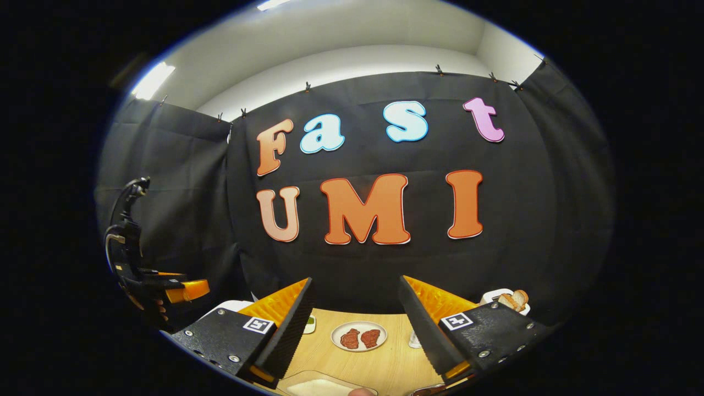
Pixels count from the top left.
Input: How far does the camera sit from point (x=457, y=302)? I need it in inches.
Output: 3.3
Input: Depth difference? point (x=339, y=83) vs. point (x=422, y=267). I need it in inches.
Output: 5.7
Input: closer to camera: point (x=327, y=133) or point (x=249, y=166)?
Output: point (x=327, y=133)
